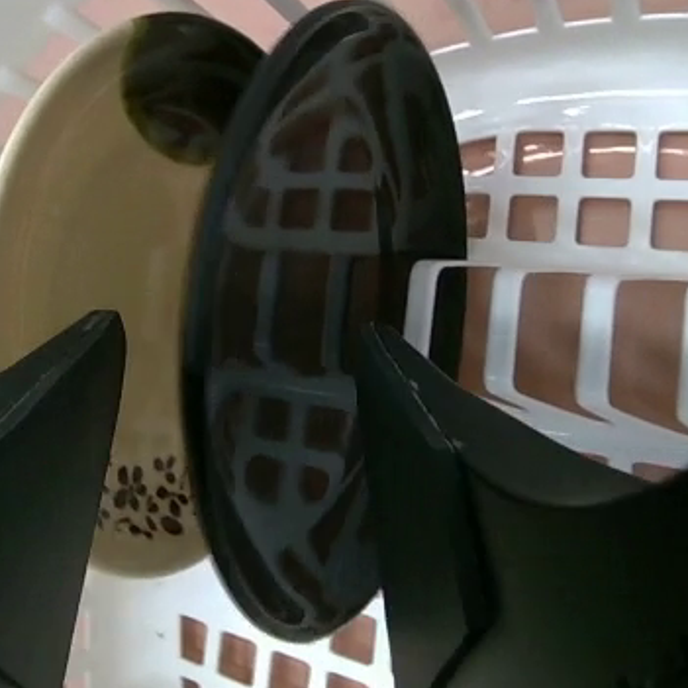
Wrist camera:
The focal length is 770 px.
Is the Euclidean distance from the gripper fingertips to the black plate at pixel <316, 302> at most 0.01 metres?

No

From the black plate at pixel <316, 302> to the cream plate at pixel <81, 244>: what is the 3D move in camera-relative left/right, up/down and forward/back? Measure in m. Positive means left and down and forward.

[0.056, -0.013, 0.016]

